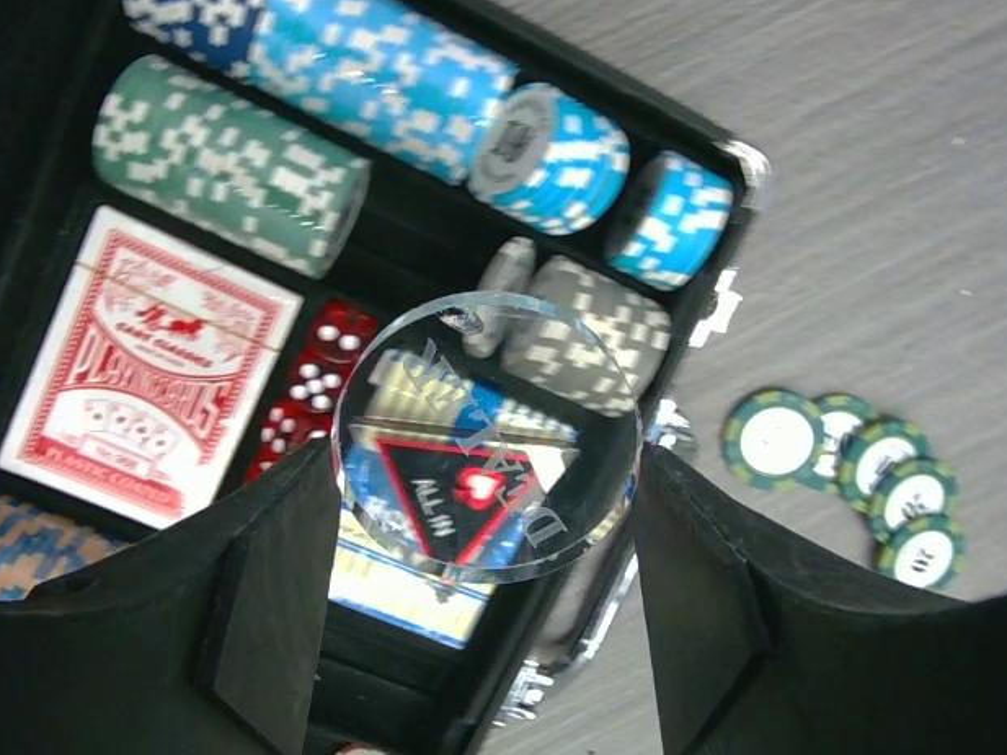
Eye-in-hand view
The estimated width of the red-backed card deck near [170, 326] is 6 cm.
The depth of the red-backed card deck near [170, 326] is 22 cm.
